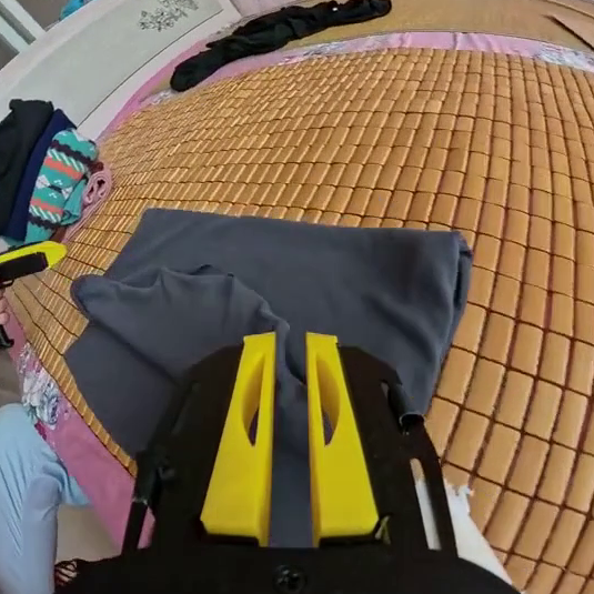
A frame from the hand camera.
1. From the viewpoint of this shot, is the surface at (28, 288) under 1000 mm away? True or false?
True
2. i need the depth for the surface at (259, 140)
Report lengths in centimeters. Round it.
Around 46 cm
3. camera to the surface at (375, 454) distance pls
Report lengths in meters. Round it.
Around 0.07 m
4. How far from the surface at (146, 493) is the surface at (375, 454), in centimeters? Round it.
Around 6 cm
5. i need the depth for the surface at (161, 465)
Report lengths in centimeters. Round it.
Around 6 cm
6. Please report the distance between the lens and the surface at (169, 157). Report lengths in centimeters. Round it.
Around 56 cm
